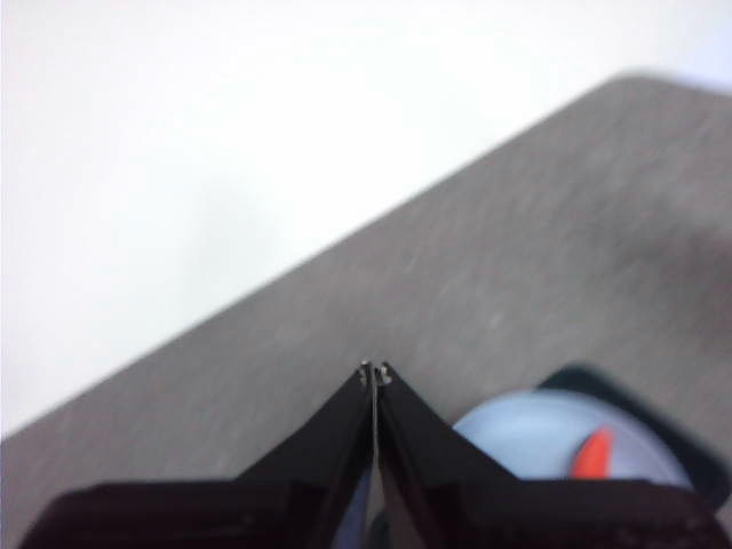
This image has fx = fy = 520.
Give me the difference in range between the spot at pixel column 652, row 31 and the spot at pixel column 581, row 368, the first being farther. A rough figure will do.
Roughly 34 cm
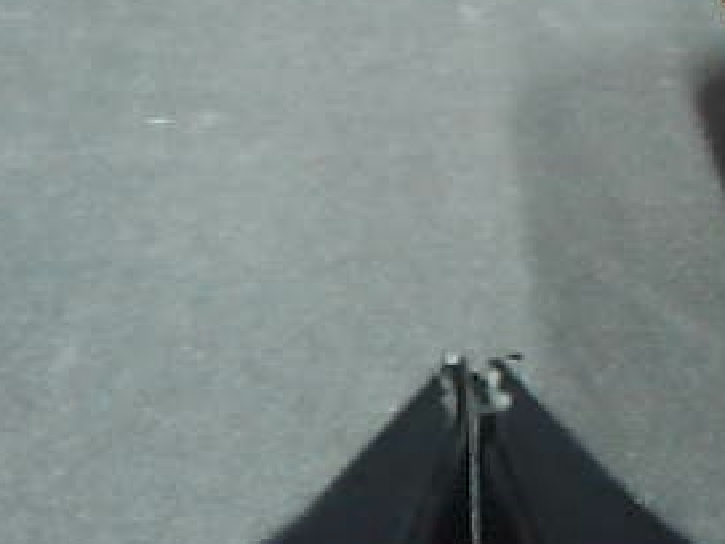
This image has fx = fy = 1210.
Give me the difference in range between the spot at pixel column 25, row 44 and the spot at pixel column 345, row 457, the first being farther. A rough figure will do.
Roughly 17 cm
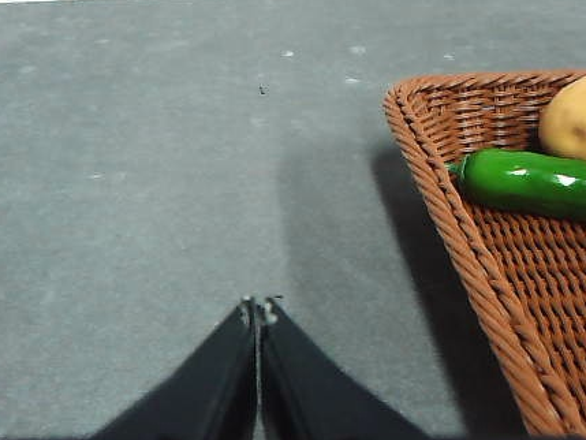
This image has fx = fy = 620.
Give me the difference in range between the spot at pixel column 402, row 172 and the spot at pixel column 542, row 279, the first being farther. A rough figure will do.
Roughly 10 cm
